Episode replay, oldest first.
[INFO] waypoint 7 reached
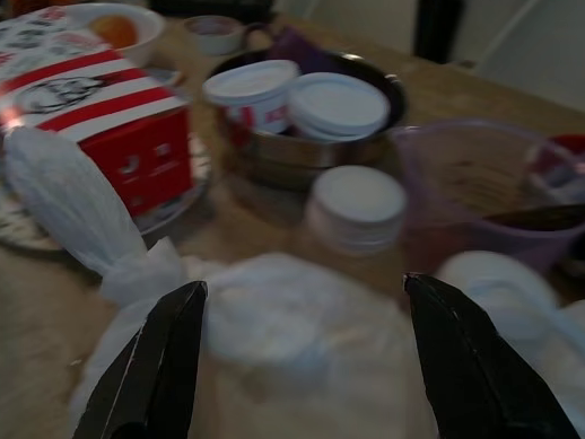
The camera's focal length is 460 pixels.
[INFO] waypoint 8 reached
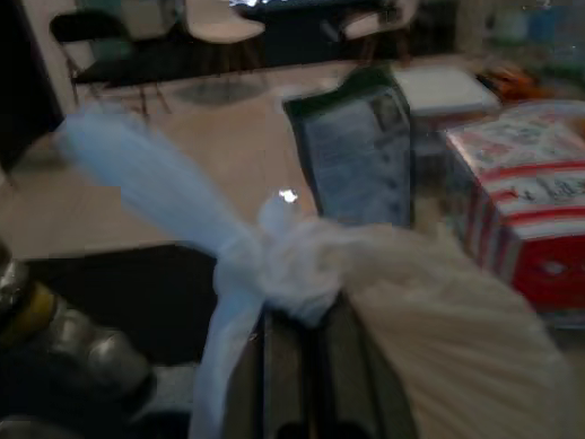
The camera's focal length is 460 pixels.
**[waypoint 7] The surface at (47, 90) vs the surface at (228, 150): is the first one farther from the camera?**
No.

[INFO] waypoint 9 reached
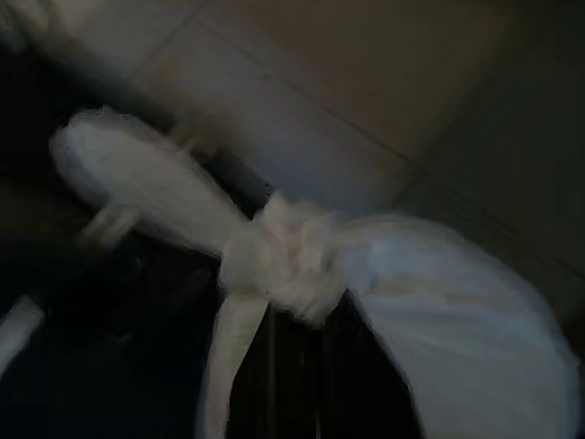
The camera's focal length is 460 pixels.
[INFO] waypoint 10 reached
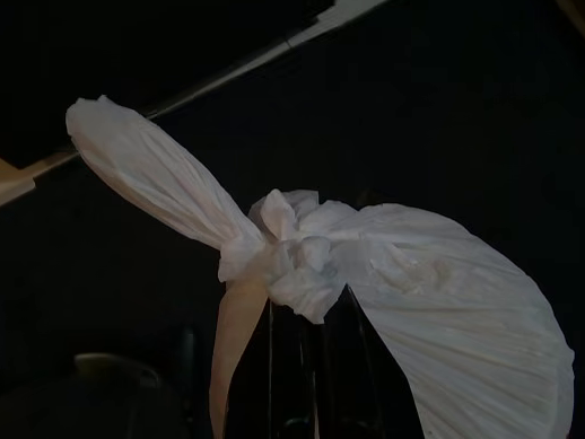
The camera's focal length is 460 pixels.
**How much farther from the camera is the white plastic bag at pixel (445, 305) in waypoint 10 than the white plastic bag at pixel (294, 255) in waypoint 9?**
35 mm.

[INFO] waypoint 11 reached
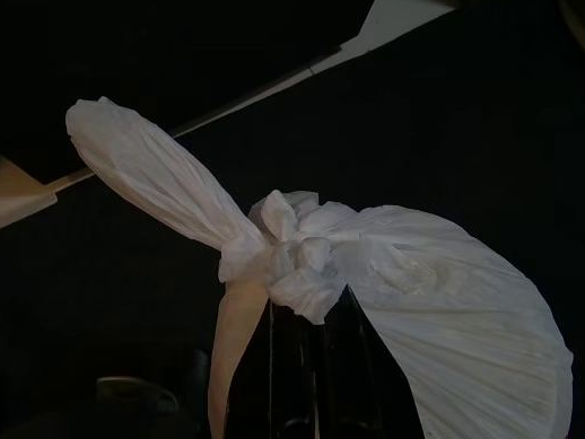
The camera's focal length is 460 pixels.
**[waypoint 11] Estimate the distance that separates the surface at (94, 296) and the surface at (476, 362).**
561 mm.

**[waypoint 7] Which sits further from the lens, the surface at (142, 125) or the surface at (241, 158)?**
The surface at (241, 158).

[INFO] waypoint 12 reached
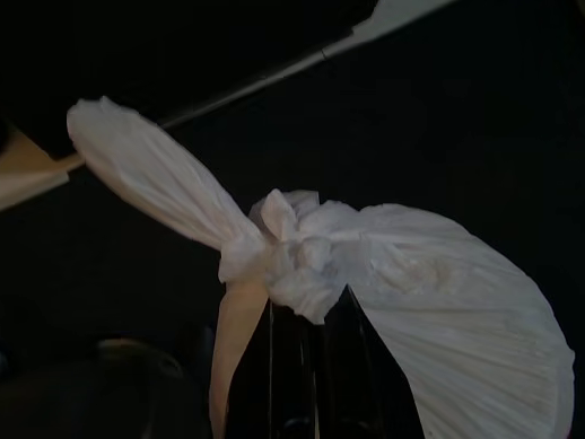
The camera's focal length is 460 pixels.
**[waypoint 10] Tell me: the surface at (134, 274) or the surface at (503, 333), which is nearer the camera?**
The surface at (503, 333).

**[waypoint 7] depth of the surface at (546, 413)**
71 mm.

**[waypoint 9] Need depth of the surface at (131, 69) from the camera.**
887 mm.

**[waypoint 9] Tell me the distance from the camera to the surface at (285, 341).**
81 mm.

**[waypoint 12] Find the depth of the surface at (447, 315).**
134 mm.

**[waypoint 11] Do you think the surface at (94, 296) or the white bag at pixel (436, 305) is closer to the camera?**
The white bag at pixel (436, 305).

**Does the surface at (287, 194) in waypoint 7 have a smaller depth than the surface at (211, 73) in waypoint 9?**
Yes.

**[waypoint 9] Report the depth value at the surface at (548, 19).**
825 mm.

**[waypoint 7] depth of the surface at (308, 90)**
355 mm.

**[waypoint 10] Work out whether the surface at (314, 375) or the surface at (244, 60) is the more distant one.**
The surface at (244, 60).

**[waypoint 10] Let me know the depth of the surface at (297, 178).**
633 mm.

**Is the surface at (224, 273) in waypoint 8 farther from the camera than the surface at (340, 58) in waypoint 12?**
No.

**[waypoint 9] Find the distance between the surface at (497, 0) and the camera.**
834 mm.

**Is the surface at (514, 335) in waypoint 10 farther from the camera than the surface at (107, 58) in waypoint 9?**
No.

